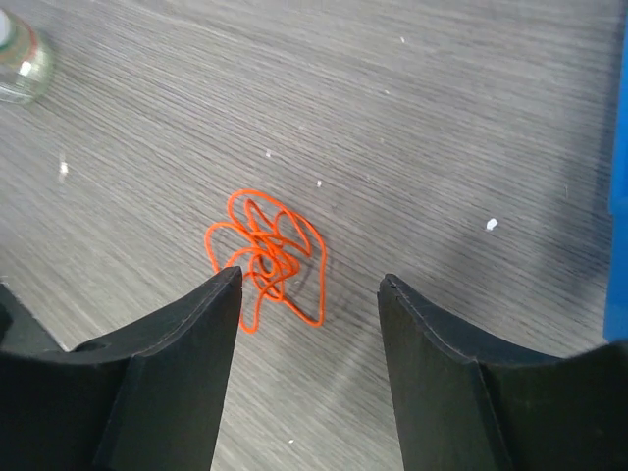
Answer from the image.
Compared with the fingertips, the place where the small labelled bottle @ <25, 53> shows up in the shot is higher.
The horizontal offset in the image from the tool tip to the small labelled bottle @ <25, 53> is 201 mm to the left.
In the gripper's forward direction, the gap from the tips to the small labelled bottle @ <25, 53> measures 185 mm.
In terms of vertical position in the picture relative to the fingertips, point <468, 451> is further down.
